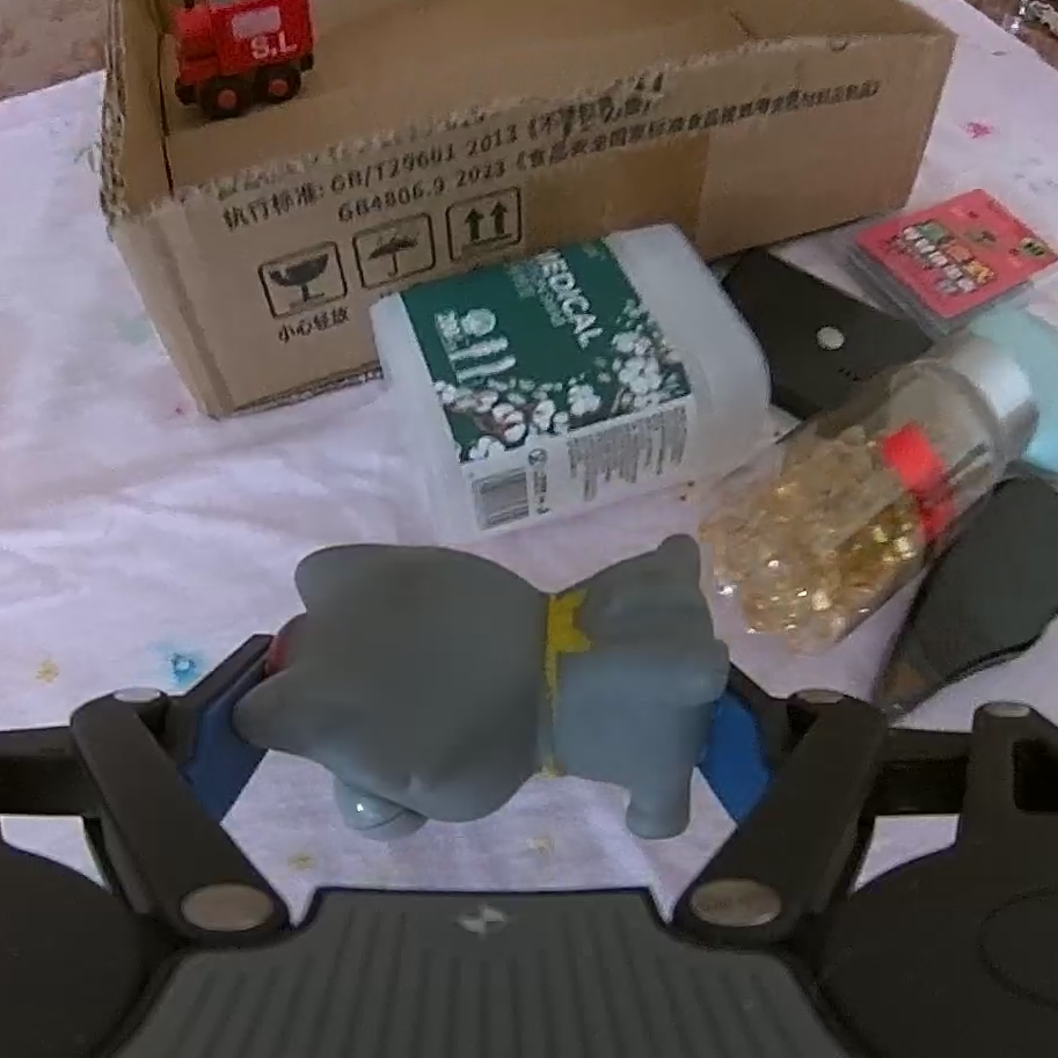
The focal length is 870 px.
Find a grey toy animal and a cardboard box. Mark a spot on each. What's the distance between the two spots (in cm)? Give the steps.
Grey toy animal: at (430, 676), depth ≈ 11.8 cm
Cardboard box: at (455, 153), depth ≈ 19.2 cm
Gap in the image plane ≈ 10.0 cm
Depth gap = 19.2 - 11.8 = 7.4 cm
Distance = √(gap in the image plane² + depth gap²) = √(10.0² + 7.4²) = 12.4 cm
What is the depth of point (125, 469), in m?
0.224
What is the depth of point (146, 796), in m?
0.074
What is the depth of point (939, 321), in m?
0.241
